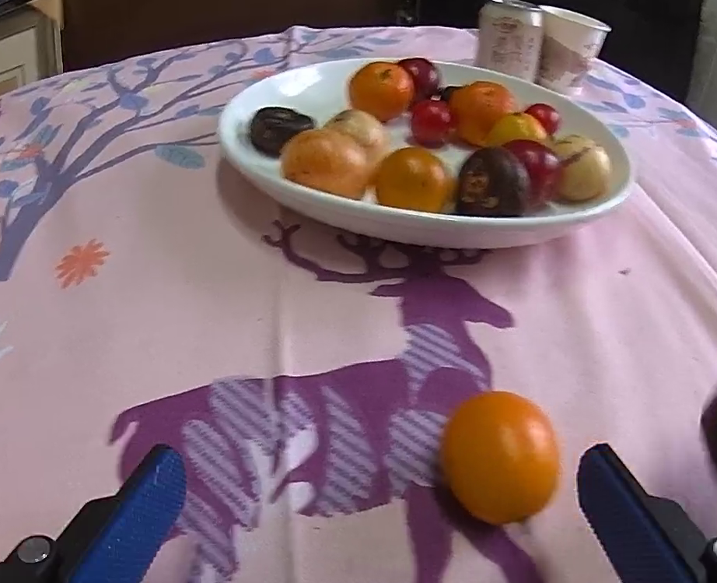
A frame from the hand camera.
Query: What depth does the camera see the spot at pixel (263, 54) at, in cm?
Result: 46.8 centimeters
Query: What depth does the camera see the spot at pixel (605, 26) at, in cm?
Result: 39.4 centimeters
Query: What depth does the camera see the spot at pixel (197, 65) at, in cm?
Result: 44.9 centimeters
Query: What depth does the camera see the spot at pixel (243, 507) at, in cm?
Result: 13.6 centimeters
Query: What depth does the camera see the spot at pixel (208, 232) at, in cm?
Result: 23.6 centimeters
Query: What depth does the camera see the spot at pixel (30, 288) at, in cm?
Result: 20.6 centimeters
